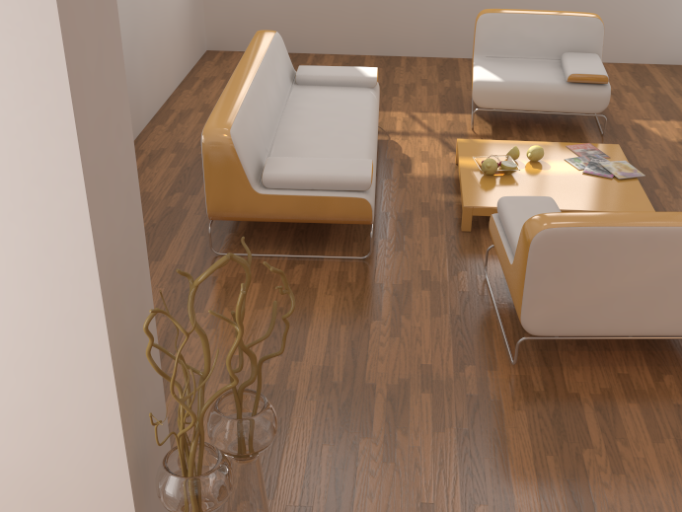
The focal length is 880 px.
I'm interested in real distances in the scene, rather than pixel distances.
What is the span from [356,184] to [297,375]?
1.12 metres

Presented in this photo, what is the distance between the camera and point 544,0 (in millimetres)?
7366

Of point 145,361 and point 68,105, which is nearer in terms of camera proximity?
point 68,105

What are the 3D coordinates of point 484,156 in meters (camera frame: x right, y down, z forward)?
(0.83, -0.58, 5.08)

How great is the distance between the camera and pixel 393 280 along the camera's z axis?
419cm

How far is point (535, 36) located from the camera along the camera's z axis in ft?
20.6

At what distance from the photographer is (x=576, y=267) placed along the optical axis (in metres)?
3.31

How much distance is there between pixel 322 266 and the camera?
4.31 m

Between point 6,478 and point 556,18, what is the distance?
16.9ft

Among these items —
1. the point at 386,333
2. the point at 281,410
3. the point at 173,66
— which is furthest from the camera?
the point at 173,66

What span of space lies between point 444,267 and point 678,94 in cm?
352

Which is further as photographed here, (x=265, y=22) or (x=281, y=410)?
(x=265, y=22)

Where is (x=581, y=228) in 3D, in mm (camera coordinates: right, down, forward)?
(895, -102, 3236)

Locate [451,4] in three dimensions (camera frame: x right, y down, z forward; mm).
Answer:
(936, -2127, 7447)

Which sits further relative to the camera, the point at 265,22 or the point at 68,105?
the point at 265,22

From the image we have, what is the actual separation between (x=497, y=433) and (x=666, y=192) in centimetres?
257

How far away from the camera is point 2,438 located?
7.31 feet

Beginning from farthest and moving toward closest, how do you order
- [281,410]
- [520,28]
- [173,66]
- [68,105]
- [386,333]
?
[173,66] > [520,28] > [386,333] > [281,410] > [68,105]

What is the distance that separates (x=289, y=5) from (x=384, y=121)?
1.97m

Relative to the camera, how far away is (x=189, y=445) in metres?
2.33

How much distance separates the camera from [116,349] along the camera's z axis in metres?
2.12

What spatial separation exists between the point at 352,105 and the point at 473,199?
1.14 m

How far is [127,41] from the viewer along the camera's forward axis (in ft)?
18.5
